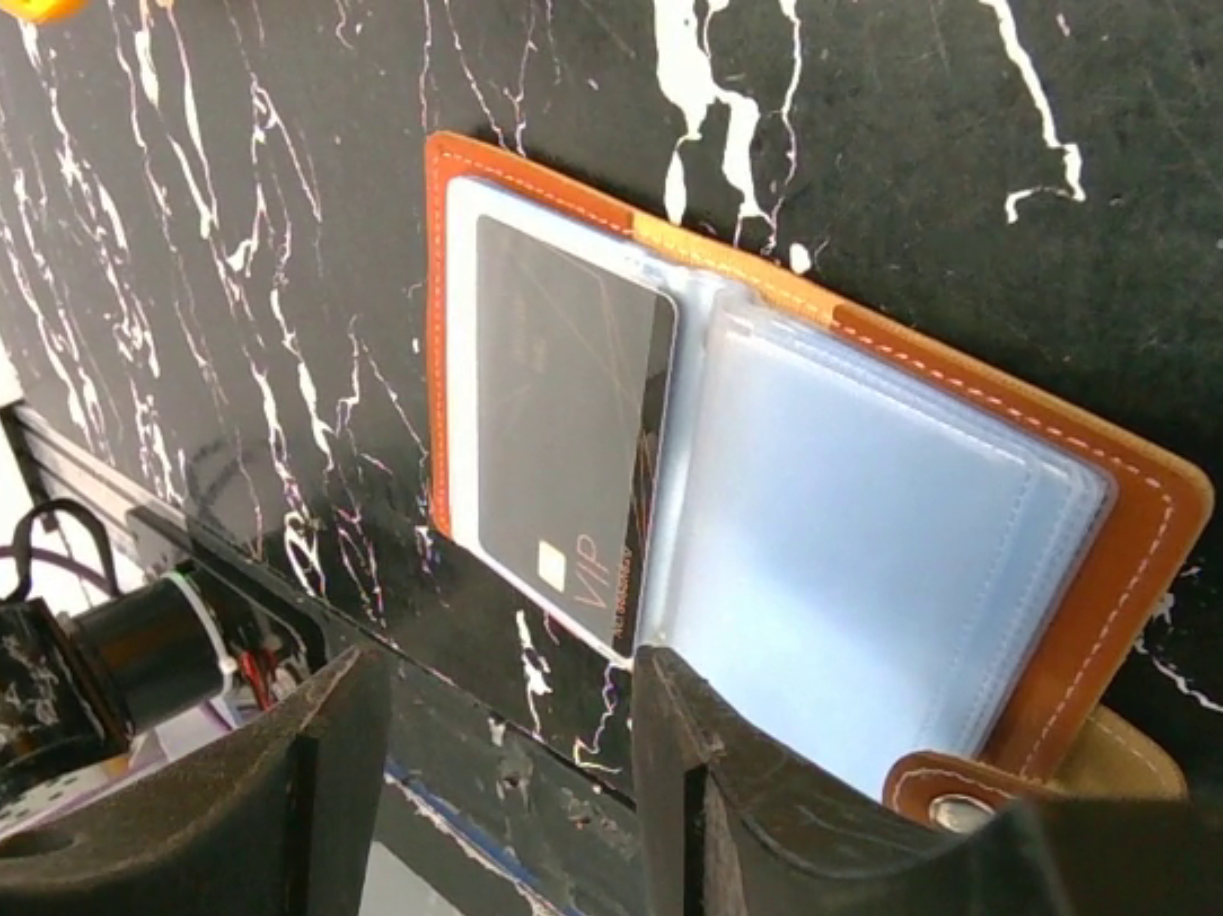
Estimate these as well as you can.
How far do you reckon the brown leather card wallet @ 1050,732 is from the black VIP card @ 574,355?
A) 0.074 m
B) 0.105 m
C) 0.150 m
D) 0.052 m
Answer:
B)
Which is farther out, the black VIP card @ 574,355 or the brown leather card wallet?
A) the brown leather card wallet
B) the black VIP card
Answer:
B)
